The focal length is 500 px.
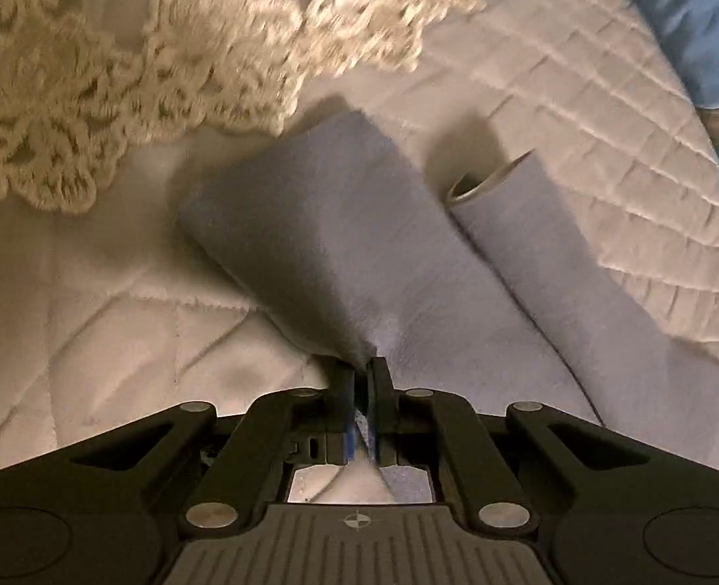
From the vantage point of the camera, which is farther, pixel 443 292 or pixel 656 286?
pixel 656 286

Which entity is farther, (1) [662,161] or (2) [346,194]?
(1) [662,161]

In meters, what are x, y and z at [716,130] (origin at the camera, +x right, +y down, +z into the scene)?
(0.351, -0.150, 0.366)

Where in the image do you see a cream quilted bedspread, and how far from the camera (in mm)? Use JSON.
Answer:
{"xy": [61, 313], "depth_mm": 156}

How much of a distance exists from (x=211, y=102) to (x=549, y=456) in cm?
16.7

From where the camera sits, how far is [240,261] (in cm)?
17.5

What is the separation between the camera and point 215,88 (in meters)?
0.174

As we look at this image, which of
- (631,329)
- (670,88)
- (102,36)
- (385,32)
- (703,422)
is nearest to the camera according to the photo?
(102,36)

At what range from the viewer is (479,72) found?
0.818 ft

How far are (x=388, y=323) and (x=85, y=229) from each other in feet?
0.383

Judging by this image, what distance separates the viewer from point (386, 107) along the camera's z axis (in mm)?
216

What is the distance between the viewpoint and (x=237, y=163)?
181 mm

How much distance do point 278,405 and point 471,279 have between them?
0.130 meters

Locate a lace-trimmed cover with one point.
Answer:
(94, 73)

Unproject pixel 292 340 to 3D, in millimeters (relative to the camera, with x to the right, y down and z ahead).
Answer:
(-25, 18, 187)

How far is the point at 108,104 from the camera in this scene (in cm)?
15.3

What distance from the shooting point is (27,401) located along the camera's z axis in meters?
0.150

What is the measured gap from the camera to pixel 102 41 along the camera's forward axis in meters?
0.147
